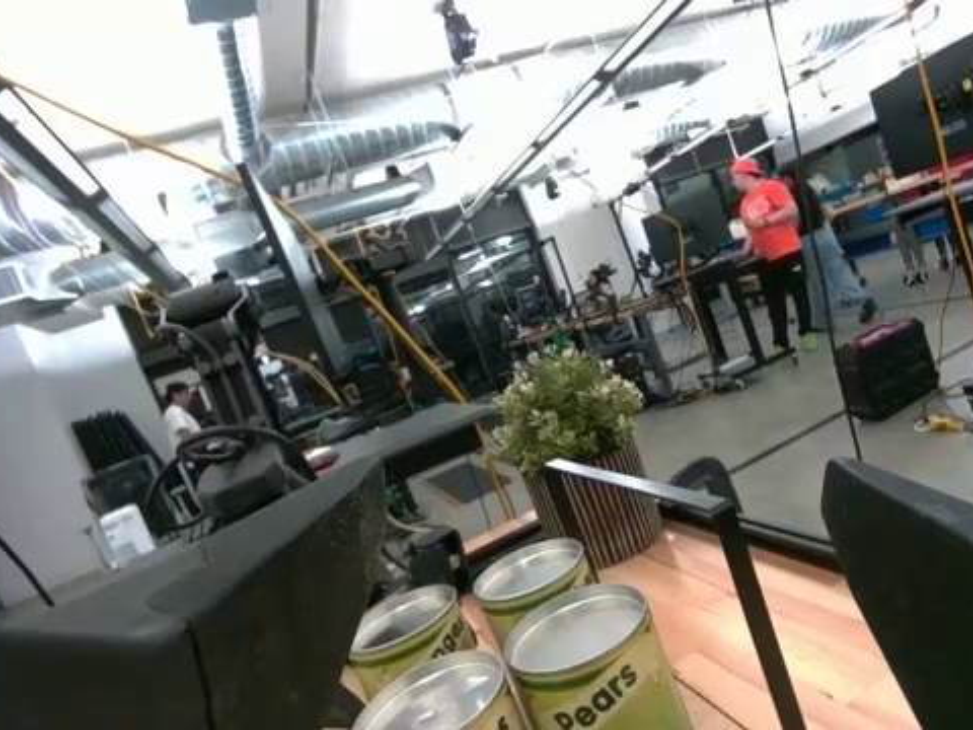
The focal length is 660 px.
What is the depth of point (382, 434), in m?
1.310
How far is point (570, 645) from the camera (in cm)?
27.9
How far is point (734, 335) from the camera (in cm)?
495.2
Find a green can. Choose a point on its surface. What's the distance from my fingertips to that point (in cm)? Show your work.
Where the fingertips would meet: pixel (614, 481), depth: about 10.9 cm
Green can: pixel (542, 570), depth: about 37.8 cm
Forward = object depth - fingertip depth = 37.8 - 10.9 = 26.9 cm
Right of the fingertips: about -1.6 cm
Down from the fingertips: about 9.8 cm
Total distance = sqrt(forward^2 + right^2 + down^2) = sqrt(26.9^2 + (-1.6)^2 + 9.8^2) = 28.7 cm
